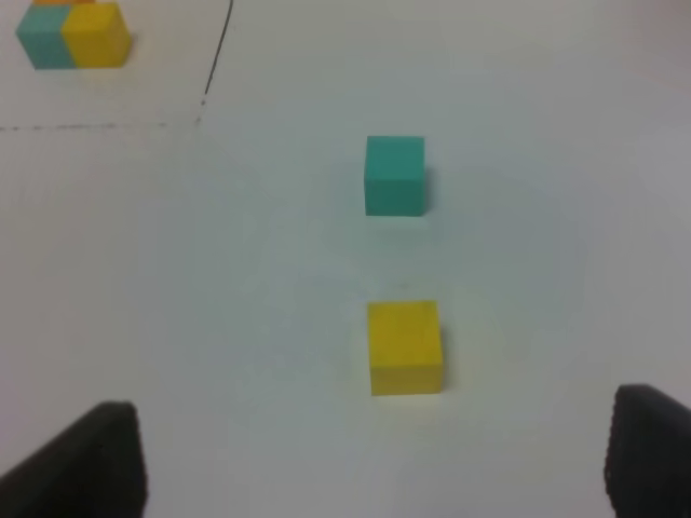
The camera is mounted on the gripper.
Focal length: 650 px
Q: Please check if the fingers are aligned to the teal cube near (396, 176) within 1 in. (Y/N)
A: N
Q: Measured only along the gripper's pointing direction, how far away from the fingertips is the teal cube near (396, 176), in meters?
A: 0.321 m
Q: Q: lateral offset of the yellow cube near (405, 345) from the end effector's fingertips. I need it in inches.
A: right 1.2 in
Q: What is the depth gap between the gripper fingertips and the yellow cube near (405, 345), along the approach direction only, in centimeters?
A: 21.2 cm
